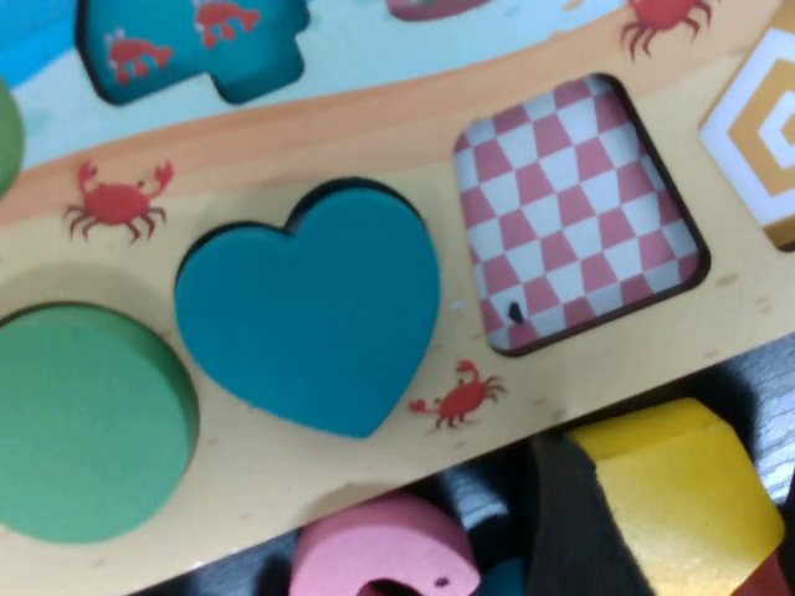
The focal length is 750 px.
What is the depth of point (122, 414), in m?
0.106
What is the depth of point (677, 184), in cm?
10.8
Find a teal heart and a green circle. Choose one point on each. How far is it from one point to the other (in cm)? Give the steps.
Teal heart: pixel (309, 311), depth ≈ 10.3 cm
Green circle: pixel (81, 422), depth ≈ 10.6 cm
Offset in the image plane ≈ 3.5 cm
Depth offset = 10.6 - 10.3 = 0.3 cm
Distance = √(offset in the image plane² + depth offset²) = √(3.5² + 0.3²) = 3.5 cm
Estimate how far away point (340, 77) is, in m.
0.102
